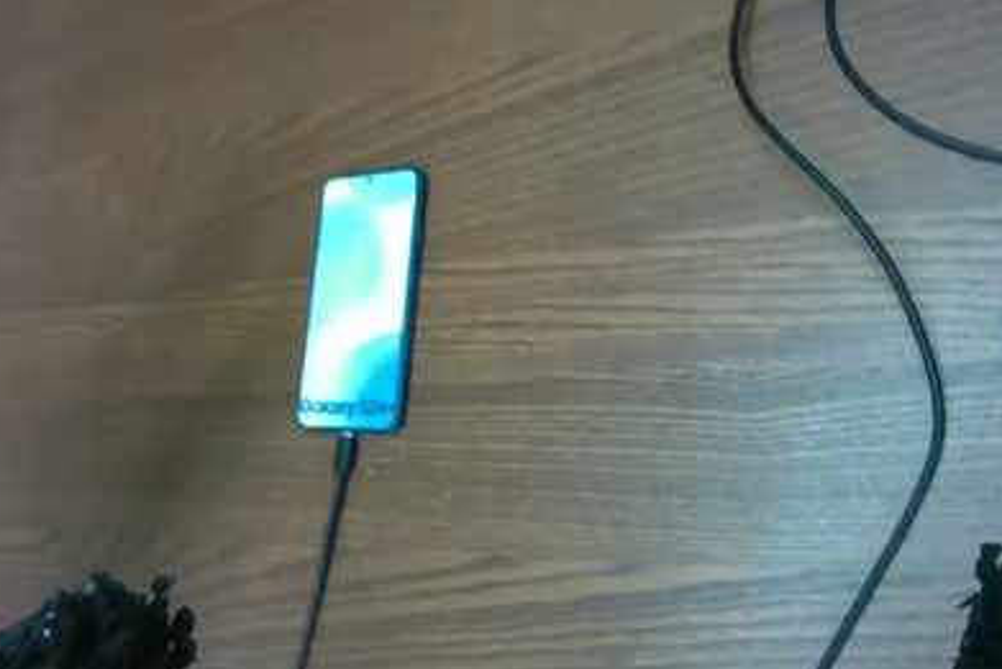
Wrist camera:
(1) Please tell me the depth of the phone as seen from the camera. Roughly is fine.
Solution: ~505 millimeters.
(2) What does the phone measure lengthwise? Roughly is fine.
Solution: ~157 millimeters.
